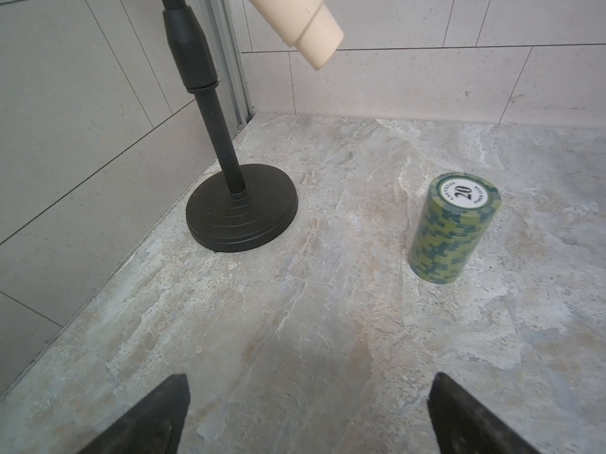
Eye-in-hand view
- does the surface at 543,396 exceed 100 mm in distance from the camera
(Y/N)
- Y
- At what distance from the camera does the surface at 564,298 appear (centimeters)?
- 16.8 cm
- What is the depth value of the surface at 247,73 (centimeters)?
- 42.0 cm
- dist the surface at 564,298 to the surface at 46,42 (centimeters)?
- 43.6 cm
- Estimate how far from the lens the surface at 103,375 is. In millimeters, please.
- 171 mm
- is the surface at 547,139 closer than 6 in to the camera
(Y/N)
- N
